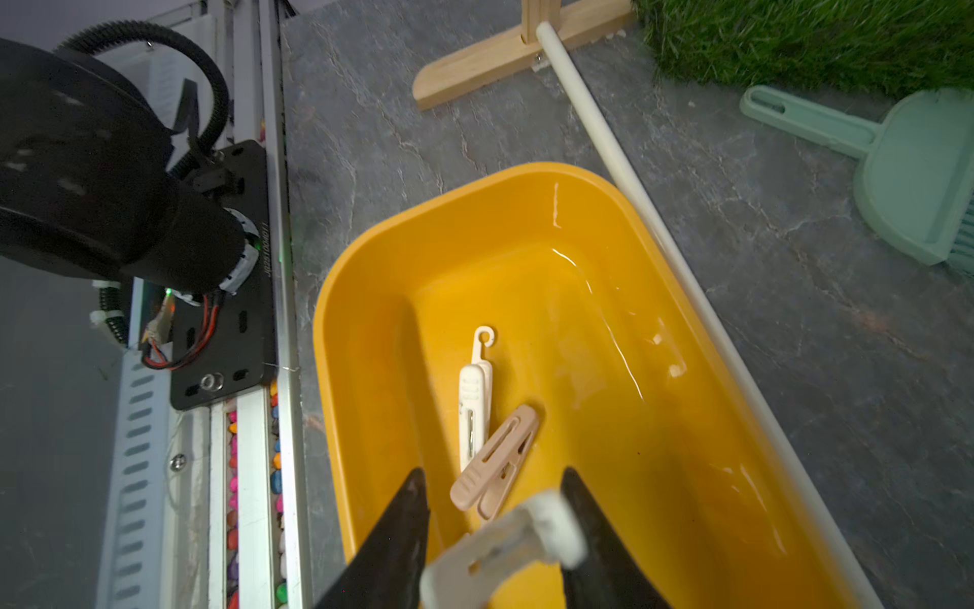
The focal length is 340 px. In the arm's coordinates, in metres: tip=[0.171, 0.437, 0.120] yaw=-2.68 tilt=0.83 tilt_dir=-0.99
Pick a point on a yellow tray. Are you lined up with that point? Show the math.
Yellow tray: pixel (369, 294)
Spot straight below the gripper: (513, 463)
Offset right in the picture ≈ -0.079 m
Offset up in the picture ≈ 0.082 m
Picture right, in the arm's axes = (cos(yaw), sin(yaw)) = (cos(-2.68), sin(-2.68)) = (-0.895, -0.445)
Picture up, in the arm's axes = (-sin(yaw), cos(yaw)) = (0.445, -0.895)
Move = offset right × picture right + offset up × picture up = -0.079 × (-0.895, -0.445) + 0.082 × (0.445, -0.895) = (0.107, -0.038) m
Goal = tip + move = (0.171, 0.437) + (0.107, -0.038) = (0.278, 0.399) m
Length of the move = √(0.107² + (-0.038)²) = 0.114 m
Lined up (within 0.02 m)? 0.114 ≥ 0.02, so no
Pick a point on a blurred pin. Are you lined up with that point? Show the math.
Blurred pin: pixel (506, 549)
Spot straight below the gripper: (513, 463)
Offset right in the picture ≈ 0.004 m
Offset up in the picture ≈ -0.012 m
Picture right, in the arm's axes = (cos(yaw), sin(yaw)) = (cos(-2.68), sin(-2.68)) = (-0.895, -0.445)
Picture up, in the arm's axes = (-sin(yaw), cos(yaw)) = (0.445, -0.895)
Move = offset right × picture right + offset up × picture up = 0.004 × (-0.895, -0.445) + (-0.012) × (0.445, -0.895) = (-0.009, 0.009) m
Goal = tip + move = (0.171, 0.437) + (-0.009, 0.009) = (0.162, 0.446) m
Length of the move = √((-0.009)² + 0.009²) = 0.013 m
Lined up (within 0.02 m)? 0.013 < 0.02, so yes
